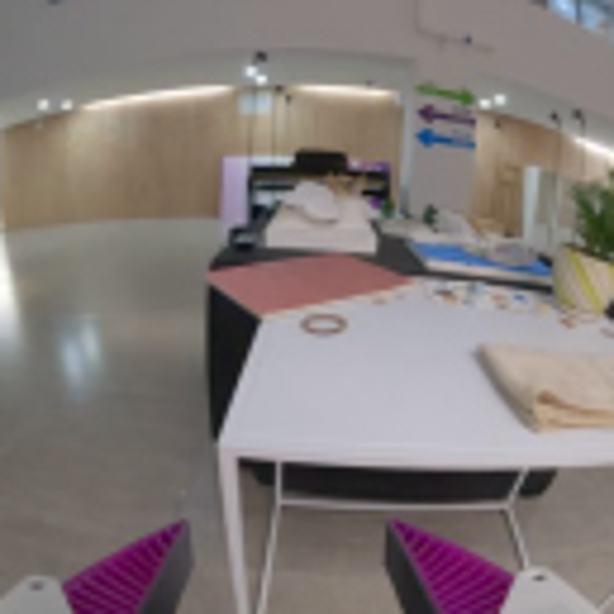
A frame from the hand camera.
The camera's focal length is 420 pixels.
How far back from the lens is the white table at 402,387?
Somewhere near 0.50 m.
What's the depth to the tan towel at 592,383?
The camera is 0.48 m from the tan towel at 592,383.
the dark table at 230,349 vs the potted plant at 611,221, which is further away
It would be the dark table.
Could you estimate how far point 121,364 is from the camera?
It's 2.06 m away.
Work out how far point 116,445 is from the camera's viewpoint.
About 1.46 m.
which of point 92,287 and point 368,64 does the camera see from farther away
It's point 368,64.
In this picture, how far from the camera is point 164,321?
Around 2.58 m.
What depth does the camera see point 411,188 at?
Roughly 3.73 m.
